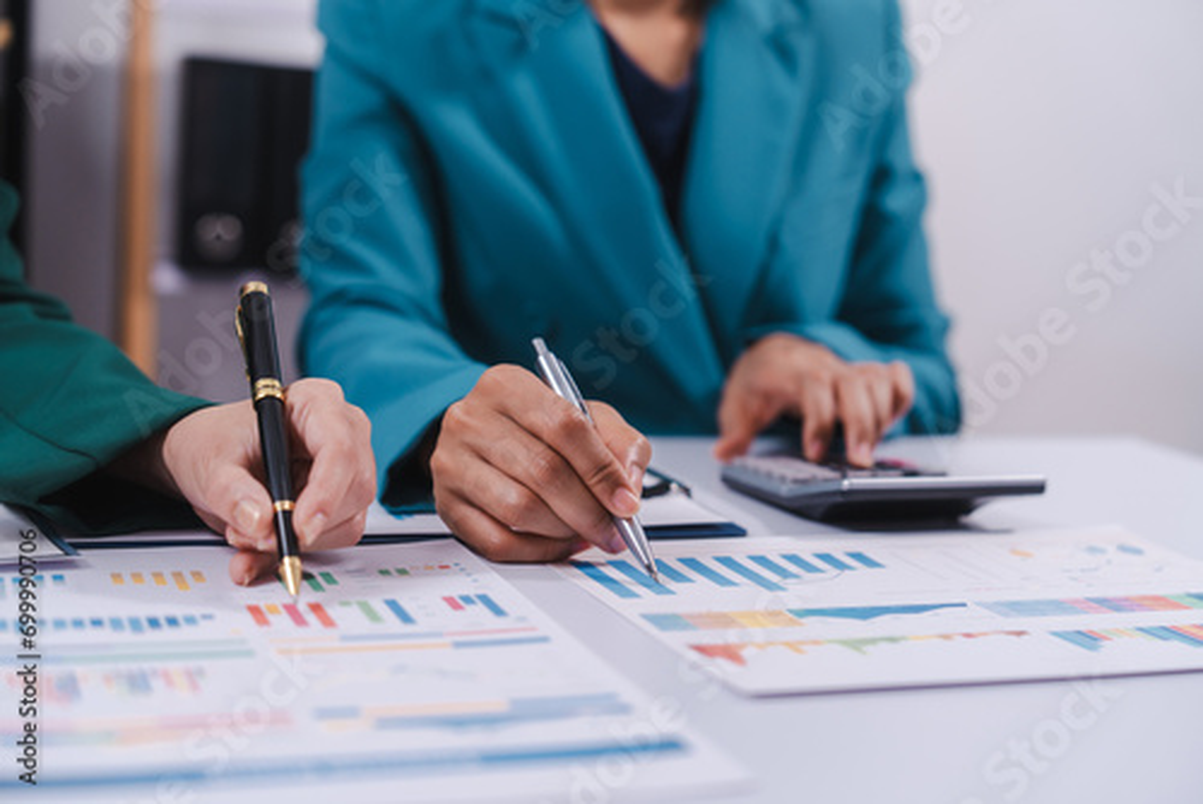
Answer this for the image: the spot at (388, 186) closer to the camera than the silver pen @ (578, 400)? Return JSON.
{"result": false}

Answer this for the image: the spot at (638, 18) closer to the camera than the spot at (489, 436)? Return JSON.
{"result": false}

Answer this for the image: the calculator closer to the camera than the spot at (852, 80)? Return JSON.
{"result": true}

